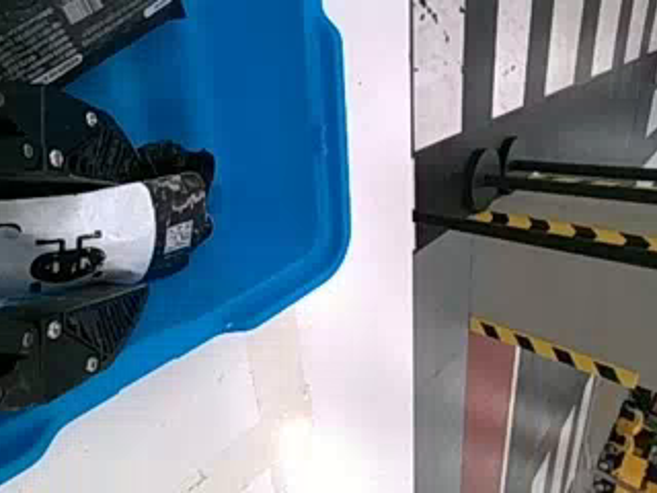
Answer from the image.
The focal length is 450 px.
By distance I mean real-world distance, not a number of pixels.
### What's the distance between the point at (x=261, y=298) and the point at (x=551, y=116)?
3.26 m.

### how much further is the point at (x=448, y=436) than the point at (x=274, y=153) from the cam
2.61 m.

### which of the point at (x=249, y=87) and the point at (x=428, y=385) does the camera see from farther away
The point at (x=428, y=385).

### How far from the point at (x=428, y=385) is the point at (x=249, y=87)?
2.43 m.

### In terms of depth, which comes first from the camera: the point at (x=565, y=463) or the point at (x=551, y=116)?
The point at (x=551, y=116).

